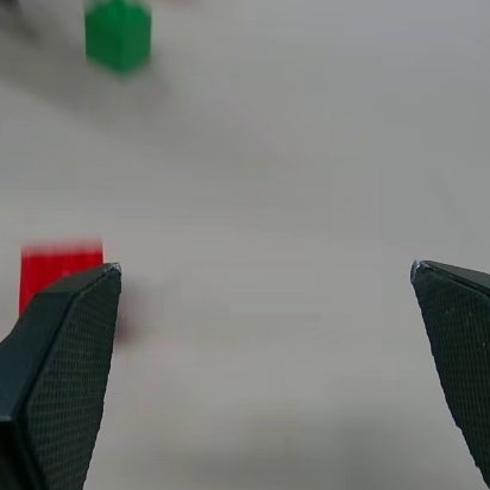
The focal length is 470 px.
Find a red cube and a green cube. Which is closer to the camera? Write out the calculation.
Red cube: pixel (48, 262), depth ≈ 16.9 cm
Green cube: pixel (117, 23), depth ≈ 28.2 cm
Depths: 16.9 < 28.2
Answer: red cube
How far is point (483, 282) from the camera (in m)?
0.079
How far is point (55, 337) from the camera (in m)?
0.067
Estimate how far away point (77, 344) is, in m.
0.074
